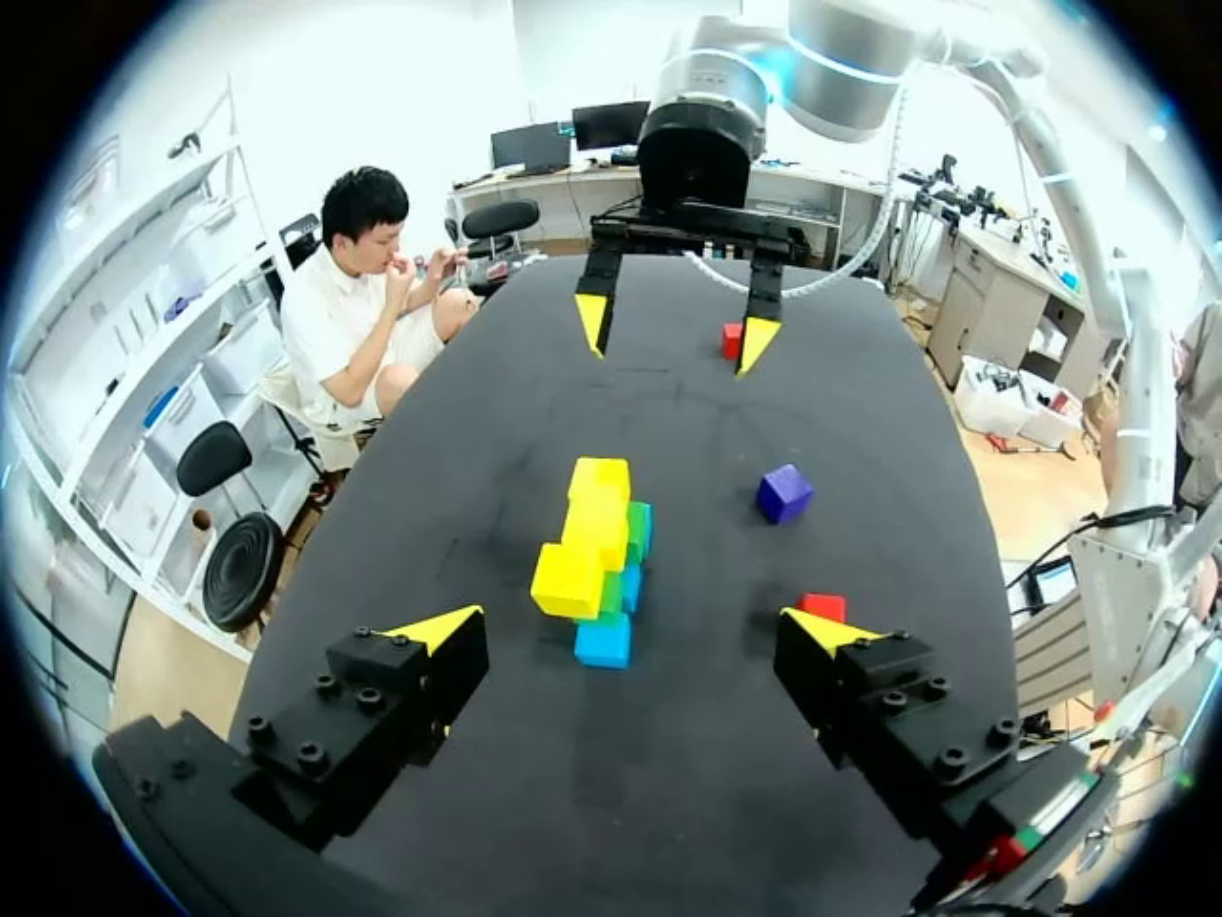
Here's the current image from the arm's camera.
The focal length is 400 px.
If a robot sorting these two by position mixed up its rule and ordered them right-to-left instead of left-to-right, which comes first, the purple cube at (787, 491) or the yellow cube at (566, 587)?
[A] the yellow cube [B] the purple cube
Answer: B
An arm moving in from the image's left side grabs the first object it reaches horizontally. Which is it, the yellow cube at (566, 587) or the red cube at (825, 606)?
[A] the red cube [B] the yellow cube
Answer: B
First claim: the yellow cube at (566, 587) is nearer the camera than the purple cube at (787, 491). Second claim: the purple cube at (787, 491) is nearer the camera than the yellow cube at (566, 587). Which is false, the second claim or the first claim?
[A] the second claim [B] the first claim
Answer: A
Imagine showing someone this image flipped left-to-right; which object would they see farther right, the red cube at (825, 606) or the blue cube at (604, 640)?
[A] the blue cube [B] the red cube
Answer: A
